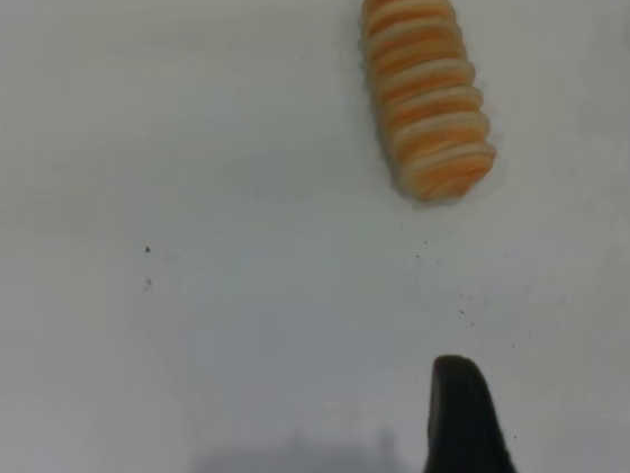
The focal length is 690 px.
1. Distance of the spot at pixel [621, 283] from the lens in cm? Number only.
41.2
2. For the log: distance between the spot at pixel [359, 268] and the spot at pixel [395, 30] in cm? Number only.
14.7
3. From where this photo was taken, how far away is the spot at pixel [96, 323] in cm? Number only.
40.8
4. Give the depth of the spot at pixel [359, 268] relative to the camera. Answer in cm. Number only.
41.6
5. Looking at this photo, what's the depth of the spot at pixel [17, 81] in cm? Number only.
45.6
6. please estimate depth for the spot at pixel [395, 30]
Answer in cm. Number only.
42.5
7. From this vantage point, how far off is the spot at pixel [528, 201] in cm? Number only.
42.8
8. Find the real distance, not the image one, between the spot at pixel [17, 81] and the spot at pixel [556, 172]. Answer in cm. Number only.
35.0
